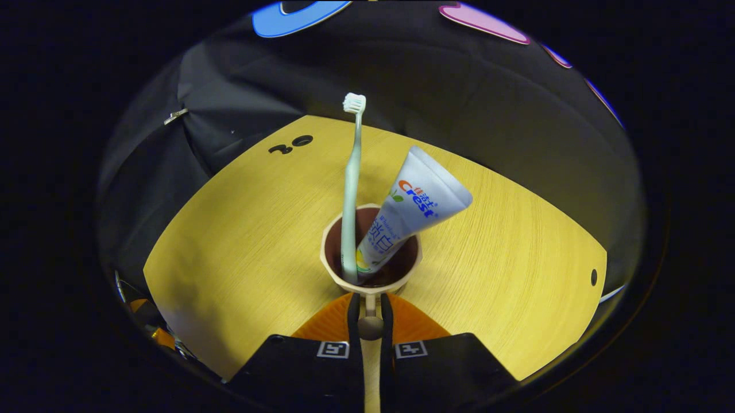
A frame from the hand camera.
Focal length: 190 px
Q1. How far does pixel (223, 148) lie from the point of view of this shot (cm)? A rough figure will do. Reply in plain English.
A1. Its depth is about 57cm.

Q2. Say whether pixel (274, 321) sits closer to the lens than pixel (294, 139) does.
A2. yes

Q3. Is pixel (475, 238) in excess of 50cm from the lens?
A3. no

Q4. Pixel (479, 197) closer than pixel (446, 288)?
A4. no

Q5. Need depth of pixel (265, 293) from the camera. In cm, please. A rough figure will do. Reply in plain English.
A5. 20cm, roughly.

